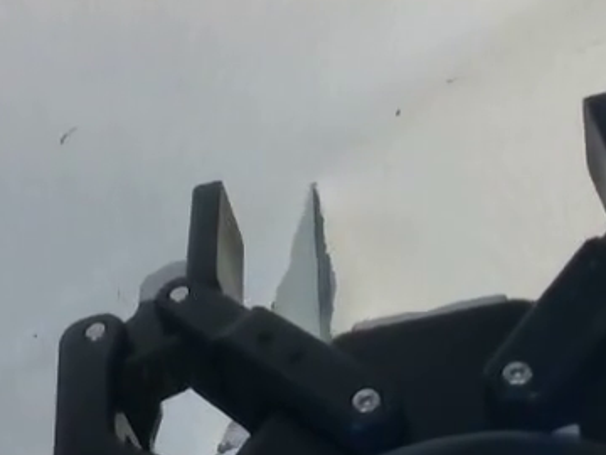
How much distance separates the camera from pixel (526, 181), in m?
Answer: 0.627
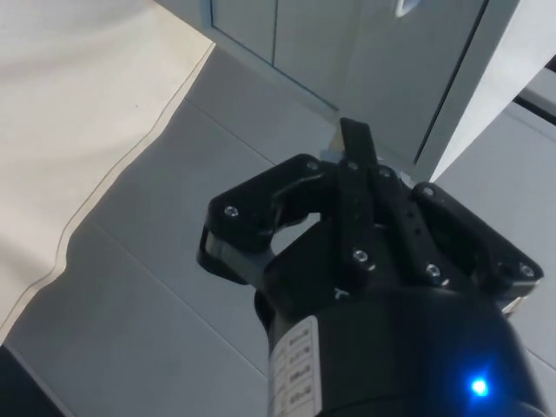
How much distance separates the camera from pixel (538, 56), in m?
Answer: 0.449
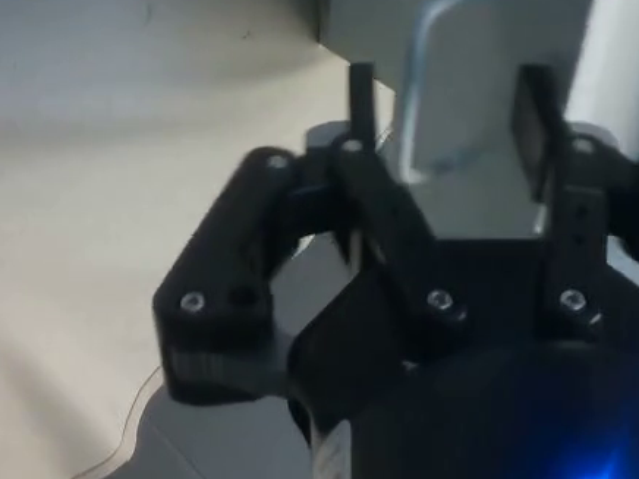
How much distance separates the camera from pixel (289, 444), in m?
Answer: 1.323
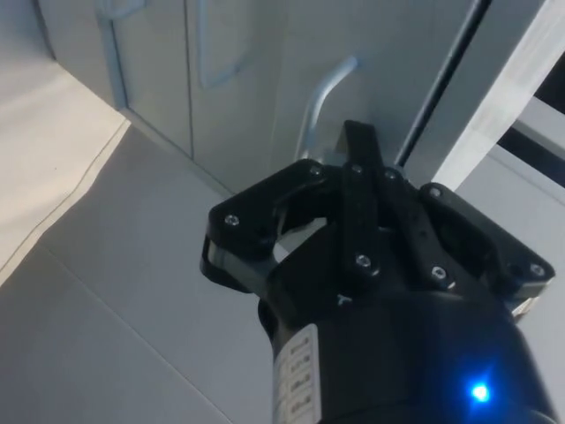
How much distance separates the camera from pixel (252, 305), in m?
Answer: 1.198
